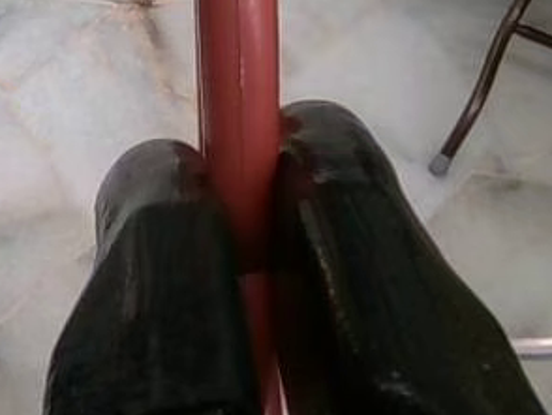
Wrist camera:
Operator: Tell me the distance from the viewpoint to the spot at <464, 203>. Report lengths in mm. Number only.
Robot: 1064
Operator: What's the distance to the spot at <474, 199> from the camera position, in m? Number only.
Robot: 1.071
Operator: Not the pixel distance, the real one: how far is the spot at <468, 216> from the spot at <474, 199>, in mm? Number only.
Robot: 29
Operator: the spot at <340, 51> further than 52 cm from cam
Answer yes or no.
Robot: yes
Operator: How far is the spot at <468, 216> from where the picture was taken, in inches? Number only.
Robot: 41.6
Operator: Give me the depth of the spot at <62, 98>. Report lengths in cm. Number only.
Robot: 88.2
